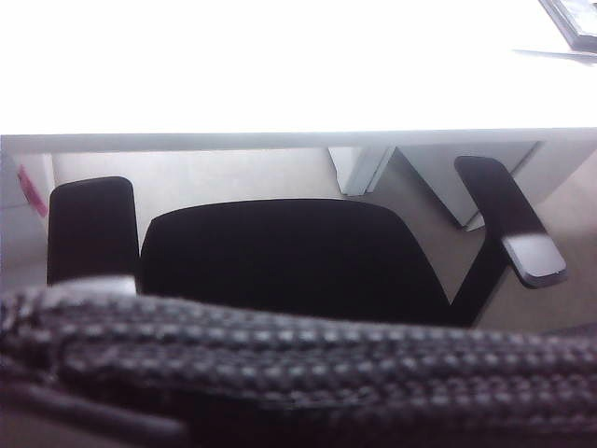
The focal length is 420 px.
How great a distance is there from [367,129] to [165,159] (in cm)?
111.0

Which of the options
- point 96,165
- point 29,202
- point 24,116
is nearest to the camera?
point 24,116

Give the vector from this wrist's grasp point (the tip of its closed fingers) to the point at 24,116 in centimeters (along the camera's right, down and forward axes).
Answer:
(-24.6, -13.7, 29.0)

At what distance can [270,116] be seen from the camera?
45.5 centimetres

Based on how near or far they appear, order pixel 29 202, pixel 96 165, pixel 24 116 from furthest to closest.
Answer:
pixel 96 165 → pixel 29 202 → pixel 24 116

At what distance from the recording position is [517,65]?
2.106 ft

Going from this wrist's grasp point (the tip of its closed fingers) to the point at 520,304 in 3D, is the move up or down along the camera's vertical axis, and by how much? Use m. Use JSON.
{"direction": "down", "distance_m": 0.229}

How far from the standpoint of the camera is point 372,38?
604 millimetres

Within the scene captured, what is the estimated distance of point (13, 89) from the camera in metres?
0.404

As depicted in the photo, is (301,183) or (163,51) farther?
(301,183)

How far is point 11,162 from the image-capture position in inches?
28.94

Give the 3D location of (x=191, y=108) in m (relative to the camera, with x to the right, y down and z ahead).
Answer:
(-0.118, -0.120, 0.437)

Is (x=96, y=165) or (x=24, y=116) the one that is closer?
(x=24, y=116)

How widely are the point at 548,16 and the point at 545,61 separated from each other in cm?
18.1

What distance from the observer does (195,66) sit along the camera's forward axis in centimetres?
48.1

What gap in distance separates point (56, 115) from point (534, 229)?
1.870 ft

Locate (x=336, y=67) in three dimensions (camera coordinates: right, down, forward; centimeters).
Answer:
(3.8, -20.0, 54.0)

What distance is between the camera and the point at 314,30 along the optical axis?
0.586 meters

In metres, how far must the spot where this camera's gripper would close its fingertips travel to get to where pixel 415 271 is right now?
0.622

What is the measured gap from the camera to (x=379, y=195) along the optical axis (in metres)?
1.583

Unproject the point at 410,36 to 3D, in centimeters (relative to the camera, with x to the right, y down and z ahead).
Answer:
(15.4, -27.8, 62.9)

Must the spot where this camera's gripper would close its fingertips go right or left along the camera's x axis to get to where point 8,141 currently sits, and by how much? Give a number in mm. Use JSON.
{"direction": "left", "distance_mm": 250}

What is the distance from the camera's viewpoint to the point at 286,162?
1.564m

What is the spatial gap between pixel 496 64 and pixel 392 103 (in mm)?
229

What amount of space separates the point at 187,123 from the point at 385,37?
13.60 inches

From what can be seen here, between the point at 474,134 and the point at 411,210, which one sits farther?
the point at 411,210

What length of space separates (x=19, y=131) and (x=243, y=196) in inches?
41.46
